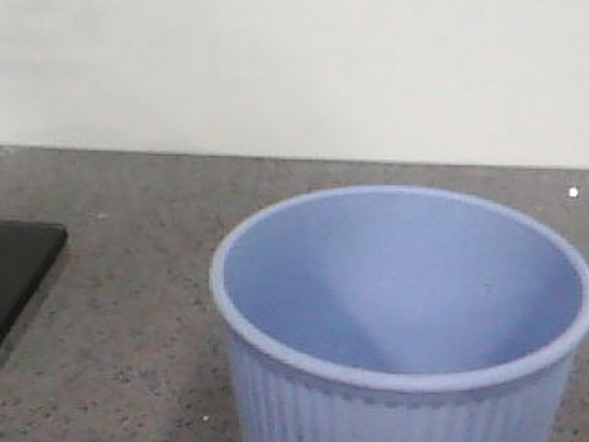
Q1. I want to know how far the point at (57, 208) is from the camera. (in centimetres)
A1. 45.6 centimetres

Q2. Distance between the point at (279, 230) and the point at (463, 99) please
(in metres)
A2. 0.289 metres

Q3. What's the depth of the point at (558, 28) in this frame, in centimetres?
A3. 46.7 centimetres

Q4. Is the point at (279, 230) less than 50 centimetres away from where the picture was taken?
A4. yes

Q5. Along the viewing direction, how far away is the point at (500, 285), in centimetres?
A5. 22.3 centimetres

